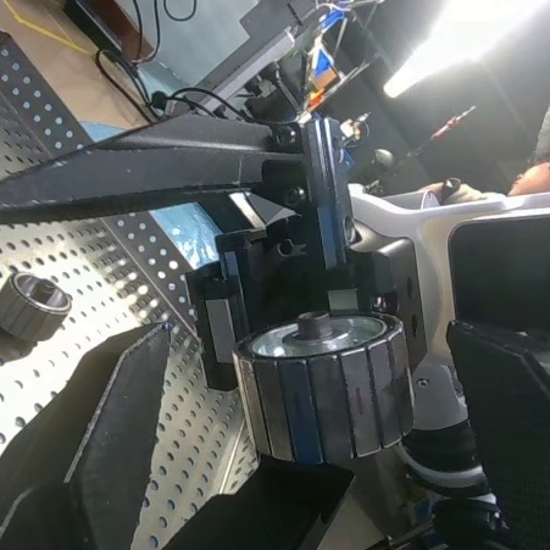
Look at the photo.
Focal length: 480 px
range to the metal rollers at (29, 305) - 23.6 cm
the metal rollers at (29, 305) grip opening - 3.3 cm
